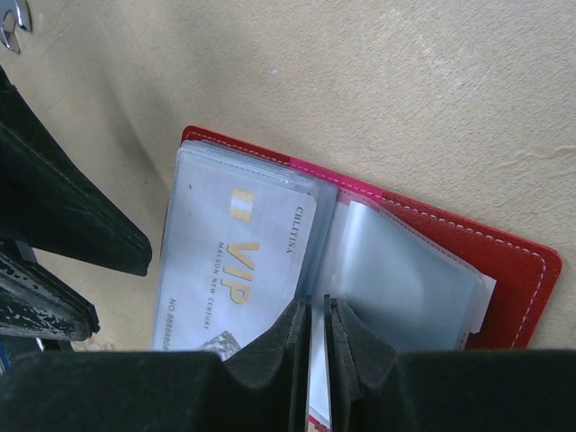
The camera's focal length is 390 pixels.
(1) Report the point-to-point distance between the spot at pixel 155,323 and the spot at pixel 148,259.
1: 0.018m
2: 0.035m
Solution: 2
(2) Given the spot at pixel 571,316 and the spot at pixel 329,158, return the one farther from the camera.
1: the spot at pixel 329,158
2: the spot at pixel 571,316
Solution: 1
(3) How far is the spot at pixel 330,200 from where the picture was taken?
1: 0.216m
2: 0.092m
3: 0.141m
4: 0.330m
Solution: 3
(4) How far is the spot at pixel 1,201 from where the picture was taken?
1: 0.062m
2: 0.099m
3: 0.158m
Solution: 3
